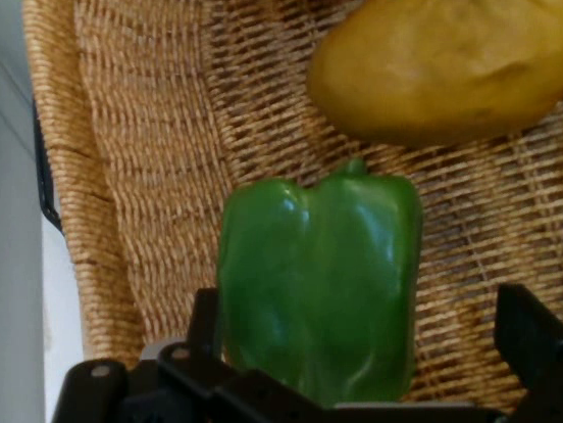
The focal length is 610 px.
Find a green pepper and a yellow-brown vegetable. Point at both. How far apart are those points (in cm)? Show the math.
Green pepper: pixel (317, 269), depth ≈ 19.6 cm
Yellow-brown vegetable: pixel (451, 57), depth ≈ 19.0 cm
Offset across the image ≈ 7.7 cm
Depth offset = 19.6 − 19.0 = 0.6 cm
Total distance = √(offset across the image² + depth offset²) = √(7.7² + 0.6²) = 7.7 cm
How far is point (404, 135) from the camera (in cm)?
20.8
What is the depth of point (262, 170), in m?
0.272
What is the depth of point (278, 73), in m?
0.278
